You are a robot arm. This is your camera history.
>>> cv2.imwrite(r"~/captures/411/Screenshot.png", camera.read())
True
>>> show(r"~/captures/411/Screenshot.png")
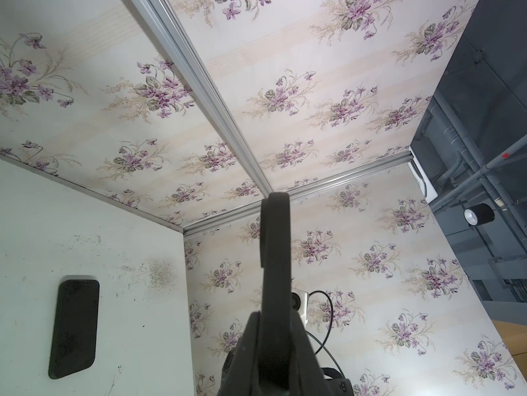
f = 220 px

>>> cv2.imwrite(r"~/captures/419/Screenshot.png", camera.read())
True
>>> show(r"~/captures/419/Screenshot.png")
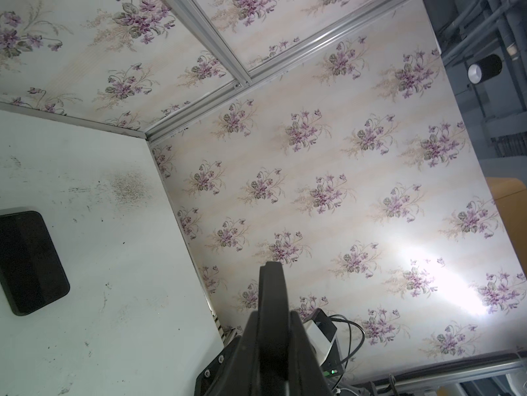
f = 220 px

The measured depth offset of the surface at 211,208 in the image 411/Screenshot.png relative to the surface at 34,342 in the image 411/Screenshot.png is 0.502 m.
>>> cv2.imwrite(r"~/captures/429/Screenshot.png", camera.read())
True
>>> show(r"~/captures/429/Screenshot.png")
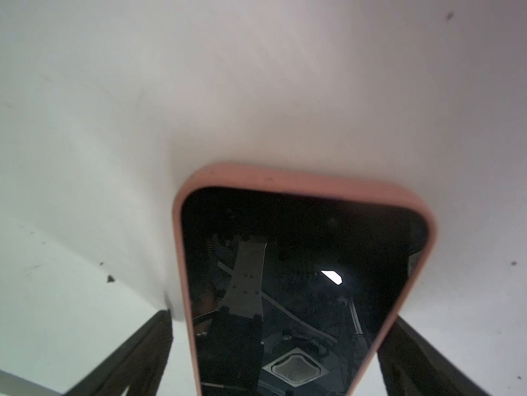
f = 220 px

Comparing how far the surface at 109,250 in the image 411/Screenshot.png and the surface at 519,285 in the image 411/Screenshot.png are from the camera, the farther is the surface at 519,285 in the image 411/Screenshot.png.
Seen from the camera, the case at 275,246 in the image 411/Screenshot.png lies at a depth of 0.083 m.
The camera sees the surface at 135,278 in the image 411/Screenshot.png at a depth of 0.619 m.
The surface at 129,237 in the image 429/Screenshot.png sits 0.082 m from the camera.
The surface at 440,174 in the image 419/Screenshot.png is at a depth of 0.651 m.
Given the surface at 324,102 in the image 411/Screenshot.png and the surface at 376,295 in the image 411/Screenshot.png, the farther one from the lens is the surface at 376,295 in the image 411/Screenshot.png.
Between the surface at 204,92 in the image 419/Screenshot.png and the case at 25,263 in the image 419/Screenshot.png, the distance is 0.580 m.
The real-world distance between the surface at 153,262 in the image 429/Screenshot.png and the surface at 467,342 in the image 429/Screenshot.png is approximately 0.138 m.
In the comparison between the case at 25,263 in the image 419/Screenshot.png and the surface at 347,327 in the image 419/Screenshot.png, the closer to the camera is the case at 25,263 in the image 419/Screenshot.png.
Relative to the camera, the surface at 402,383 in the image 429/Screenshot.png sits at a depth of 0.077 m.
